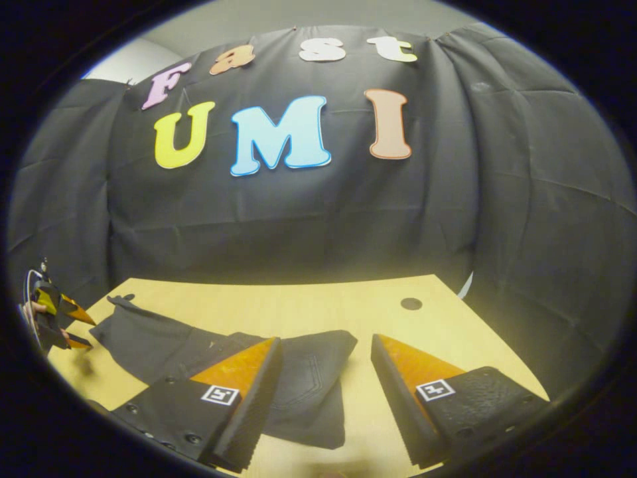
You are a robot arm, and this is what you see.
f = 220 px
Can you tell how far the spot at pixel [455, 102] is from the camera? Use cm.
It's roughly 55.8cm from the lens.
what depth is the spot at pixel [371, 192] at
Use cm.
It's roughly 72.9cm from the lens.
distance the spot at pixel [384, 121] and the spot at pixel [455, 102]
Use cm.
My estimate is 36.3cm.
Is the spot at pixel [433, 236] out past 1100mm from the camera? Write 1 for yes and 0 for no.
0
